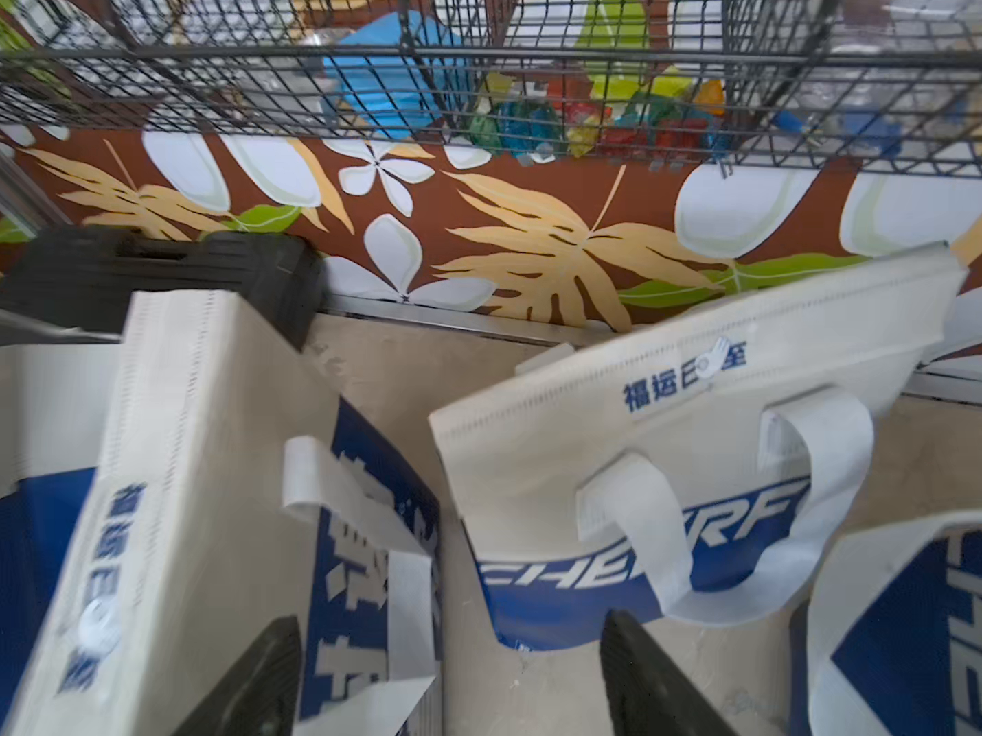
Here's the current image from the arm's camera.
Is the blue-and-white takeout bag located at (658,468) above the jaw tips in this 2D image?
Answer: Yes.
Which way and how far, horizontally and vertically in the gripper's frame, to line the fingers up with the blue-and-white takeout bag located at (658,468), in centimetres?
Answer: The gripper should go 8.1cm right and 2.1cm down.
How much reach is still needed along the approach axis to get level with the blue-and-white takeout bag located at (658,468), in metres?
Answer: Roughly 0.084m.
